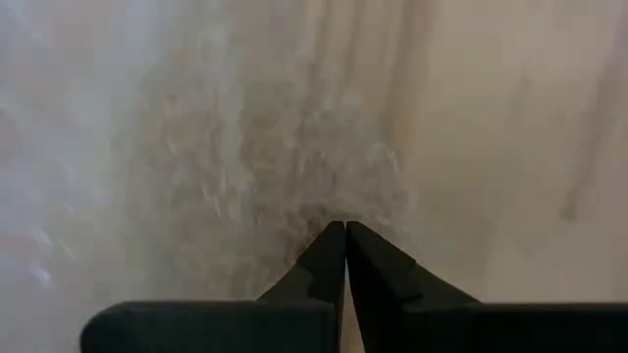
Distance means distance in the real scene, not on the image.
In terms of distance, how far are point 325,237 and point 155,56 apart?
7.4 centimetres

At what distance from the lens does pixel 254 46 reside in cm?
10.1

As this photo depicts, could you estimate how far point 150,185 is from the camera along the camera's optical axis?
10.0cm

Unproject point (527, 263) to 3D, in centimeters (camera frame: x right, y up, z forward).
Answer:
(9.1, -3.6, 13.6)

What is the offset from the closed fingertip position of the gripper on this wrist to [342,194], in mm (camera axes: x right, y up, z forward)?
(-1, 14, 4)

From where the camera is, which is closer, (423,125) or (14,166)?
(14,166)

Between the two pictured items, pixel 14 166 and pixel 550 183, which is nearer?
pixel 14 166

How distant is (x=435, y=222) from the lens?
4.91 inches

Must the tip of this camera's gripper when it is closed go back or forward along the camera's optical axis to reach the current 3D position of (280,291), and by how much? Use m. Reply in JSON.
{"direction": "back", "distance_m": 0.049}

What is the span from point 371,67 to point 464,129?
4.5cm

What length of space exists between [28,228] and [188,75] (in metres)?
0.066

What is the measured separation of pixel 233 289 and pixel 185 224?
1.11 inches

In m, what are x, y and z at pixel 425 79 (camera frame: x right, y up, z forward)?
(0.040, 0.037, 0.117)

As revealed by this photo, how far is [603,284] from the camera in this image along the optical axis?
14.3cm

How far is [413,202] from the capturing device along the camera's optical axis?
12.0 cm

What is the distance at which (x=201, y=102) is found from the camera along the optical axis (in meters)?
0.100

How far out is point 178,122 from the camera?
9.9 centimetres

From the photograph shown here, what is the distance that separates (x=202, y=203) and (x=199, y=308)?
0.074 m

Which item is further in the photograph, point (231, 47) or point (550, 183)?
point (550, 183)

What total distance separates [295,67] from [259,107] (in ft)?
0.059

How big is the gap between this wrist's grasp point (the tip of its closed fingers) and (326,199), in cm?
1.4

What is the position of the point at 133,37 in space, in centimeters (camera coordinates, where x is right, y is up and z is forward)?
(-5.4, 4.2, 9.2)

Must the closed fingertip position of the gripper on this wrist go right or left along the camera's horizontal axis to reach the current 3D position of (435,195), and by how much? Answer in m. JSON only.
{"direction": "right", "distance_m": 0.036}

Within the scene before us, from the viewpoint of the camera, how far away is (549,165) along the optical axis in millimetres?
130

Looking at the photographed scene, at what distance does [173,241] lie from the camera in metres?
0.104
